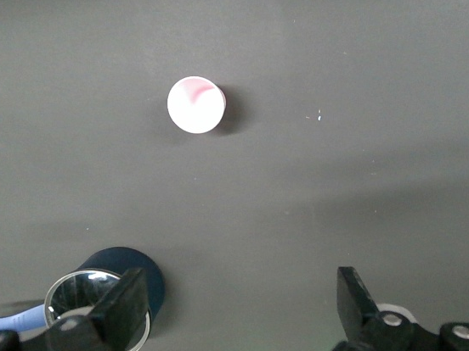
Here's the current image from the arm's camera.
Ignoring sideways offset, the pink cup is ahead of the fingertips along the gripper's pointing direction by 370 mm.
From the hand's current position, the pink cup is to the left.
